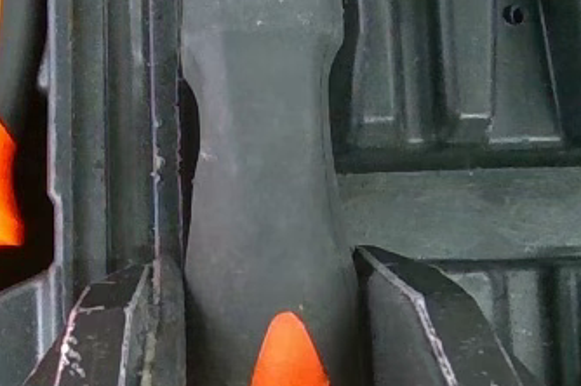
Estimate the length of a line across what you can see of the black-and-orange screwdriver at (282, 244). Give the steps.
Real size: about 2.0 cm
Endpoints: (188, 246), (347, 244)
Apparent size = sqrt((347 - 188)^2 + (246 - 244)^2) = 159 px
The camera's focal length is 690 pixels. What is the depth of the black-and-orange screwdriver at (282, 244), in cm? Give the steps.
Distance from the camera = focal length * real size / apparent size = 690 * 2.0 / 159 = 8.7 cm
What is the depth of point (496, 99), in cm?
11.6
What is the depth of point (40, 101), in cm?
11.3
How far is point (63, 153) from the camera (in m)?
0.103
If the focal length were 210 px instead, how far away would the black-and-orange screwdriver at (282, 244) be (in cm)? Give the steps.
Distance from the camera = focal length * real size / apparent size = 210 * 2.0 / 159 = 2.6 cm
